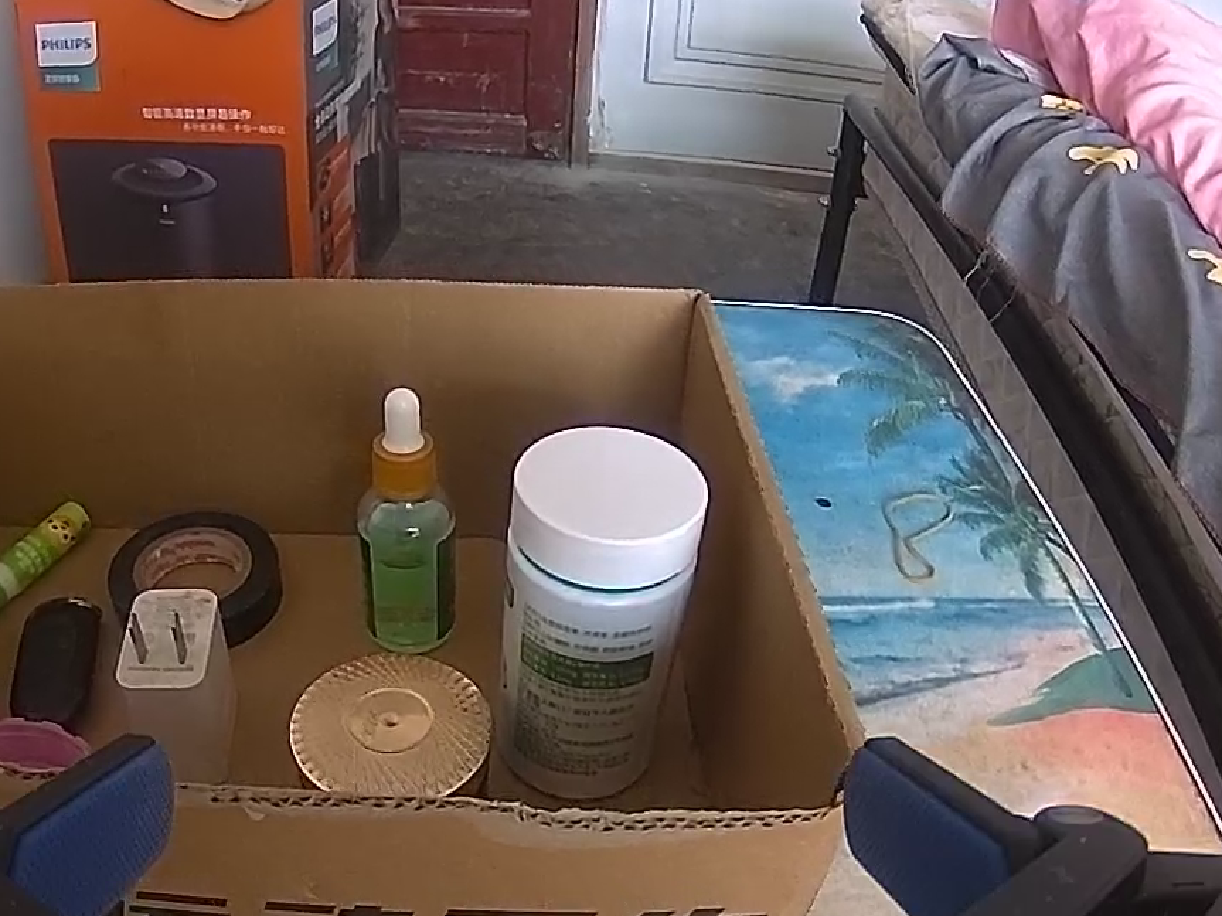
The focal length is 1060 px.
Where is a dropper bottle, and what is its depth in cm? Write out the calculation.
Location: (407, 520)
Edge pixels: (357, 522), (453, 518)
Apparent span = sqrt((453 - 357)^2 + (522 - 518)^2) = 96 px
True span ≈ 3.2 cm
Depth = focal length * true span / apparent span = 1060 * 3.2 / 96 = 35.3 cm
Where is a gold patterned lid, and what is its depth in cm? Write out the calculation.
Location: (384, 724)
Edge pixels: (290, 725), (489, 725)
Apparent span = 489 - 290 = 199 px
True span ≈ 5.7 cm
Depth = focal length * true span / apparent span = 1060 * 5.7 / 199 = 30.4 cm
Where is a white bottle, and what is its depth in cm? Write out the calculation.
Location: (603, 533)
Edge pixels: (506, 604), (679, 622)
Apparent span = sqrt((679 - 506)^2 + (622 - 604)^2) = 174 px
True span ≈ 4.8 cm
Depth = focal length * true span / apparent span = 1060 * 4.8 / 174 = 29.2 cm
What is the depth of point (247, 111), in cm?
127.0
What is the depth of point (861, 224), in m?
1.79
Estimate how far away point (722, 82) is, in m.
1.98
